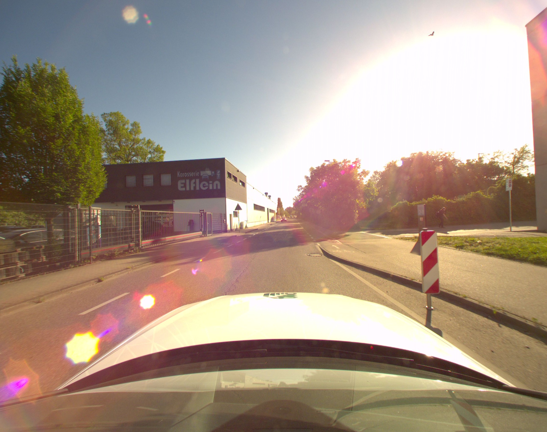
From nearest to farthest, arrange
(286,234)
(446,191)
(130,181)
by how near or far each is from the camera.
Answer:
(286,234)
(130,181)
(446,191)

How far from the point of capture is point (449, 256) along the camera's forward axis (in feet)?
22.0

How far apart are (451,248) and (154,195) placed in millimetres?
26230

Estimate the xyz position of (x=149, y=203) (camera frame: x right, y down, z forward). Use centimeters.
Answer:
(-1548, -136, 2488)

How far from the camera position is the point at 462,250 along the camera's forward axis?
758cm

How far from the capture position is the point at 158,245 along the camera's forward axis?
13096mm

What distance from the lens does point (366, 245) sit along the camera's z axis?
1027 centimetres

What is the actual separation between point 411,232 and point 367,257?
11.1 meters

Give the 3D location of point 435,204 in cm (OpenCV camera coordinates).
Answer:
(1563, -96, 2029)

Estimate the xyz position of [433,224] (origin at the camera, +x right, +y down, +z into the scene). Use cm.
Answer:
(1521, 96, 1989)

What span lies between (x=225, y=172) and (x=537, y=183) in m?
23.2

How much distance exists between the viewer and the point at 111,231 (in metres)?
8.31

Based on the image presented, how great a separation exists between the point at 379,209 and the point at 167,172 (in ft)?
227

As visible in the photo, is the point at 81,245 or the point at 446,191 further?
the point at 446,191

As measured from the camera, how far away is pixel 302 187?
2594 cm

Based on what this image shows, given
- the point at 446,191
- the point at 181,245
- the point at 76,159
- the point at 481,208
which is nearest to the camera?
the point at 76,159

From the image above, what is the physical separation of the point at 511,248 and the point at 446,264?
8.92ft

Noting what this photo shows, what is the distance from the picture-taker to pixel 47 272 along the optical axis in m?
6.66

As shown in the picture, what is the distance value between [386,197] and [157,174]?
58.9 metres

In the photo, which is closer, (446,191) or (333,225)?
(333,225)

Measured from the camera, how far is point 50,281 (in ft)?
17.8

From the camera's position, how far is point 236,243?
44.7 feet

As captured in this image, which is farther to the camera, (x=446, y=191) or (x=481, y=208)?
(x=446, y=191)
